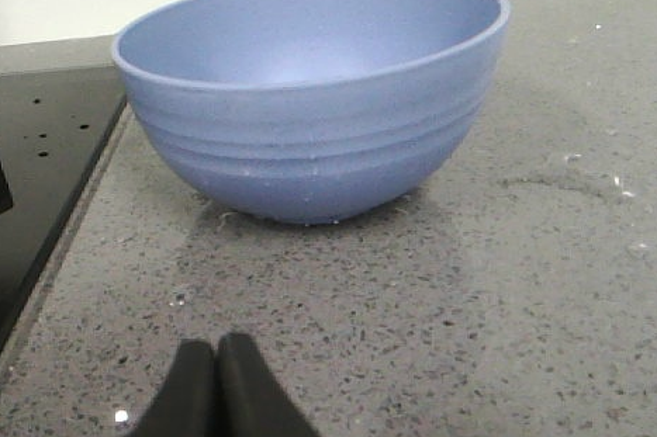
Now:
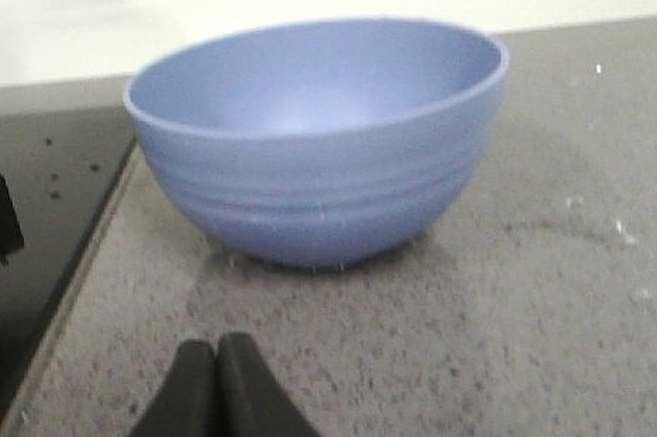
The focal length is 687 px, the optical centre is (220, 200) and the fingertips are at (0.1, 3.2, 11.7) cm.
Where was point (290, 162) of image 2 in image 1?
[283, 114]
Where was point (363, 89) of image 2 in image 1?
[360, 41]
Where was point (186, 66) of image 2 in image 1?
[177, 20]
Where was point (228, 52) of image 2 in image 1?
[221, 7]
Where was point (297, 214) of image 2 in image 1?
[290, 167]
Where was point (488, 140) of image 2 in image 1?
[486, 96]
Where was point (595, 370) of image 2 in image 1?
[591, 321]
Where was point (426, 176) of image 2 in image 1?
[423, 128]
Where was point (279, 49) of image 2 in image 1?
[274, 4]
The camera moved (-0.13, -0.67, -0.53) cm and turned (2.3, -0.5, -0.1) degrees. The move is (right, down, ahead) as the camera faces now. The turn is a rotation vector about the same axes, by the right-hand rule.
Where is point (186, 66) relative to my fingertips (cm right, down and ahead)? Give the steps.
Match in image 1: (177, 20)
Lens distortion: small
With the camera's turn undone = (177, 20) rotated by (-2.3, 0.5, 0.1) degrees = (184, 49)
Parallax in y = 49 - 66 = -17 px
Pixels from centre = 49 - 200 = -151 px
Depth = (focal length × move down - pixels from centre × move ahead) / parallax = (687 × (-0.67) - (-151) × (-0.53)) / (-17) = (-460.29 - 80.03) / (-17) = -540.32 / (-17) = 31.8 cm
Right of the camera = (x - centre x) × depth / focal length = (186 - 220) × 31.8 / 687 = -1.6 cm
Down from the camera = (y - centre y) × depth / focal length = (66 - 200) × 31.8 / 687 = -6.2 cm
Offset = (right, down, depth) - fingertips = (-1.6, -6.2, 31.8) - (0.1, 3.2, 11.7) = (-1.7, -9.4, 20.1) cm
Between the fingers? no
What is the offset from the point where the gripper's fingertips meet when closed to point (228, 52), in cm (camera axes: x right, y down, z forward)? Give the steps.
Match in image 1: (221, 7)
Lens distortion: small
With the camera's turn undone = (221, 7) rotated by (-2.3, 0.5, 0.1) degrees = (227, 36)
Parallax in y = 36 - 52 = -16 px
Pixels from centre = 36 - 200 = -164 px
Depth = (focal length × move down - pixels from centre × move ahead) / parallax = (687 × (-0.67) - (-164) × (-0.53)) / (-16) = (-460.29 - 86.92) / (-16) = -547.21 / (-16) = 34.2 cm
Right of the camera = (x - centre x) × depth / focal length = (228 - 220) × 34.2 / 687 = 0.4 cm
Down from the camera = (y - centre y) × depth / focal length = (52 - 200) × 34.2 / 687 = -7.4 cm
Offset = (right, down, depth) - fingertips = (0.4, -7.4, 34.2) - (0.1, 3.2, 11.7) = (0.3, -10.6, 22.5) cm
Between the fingers? no
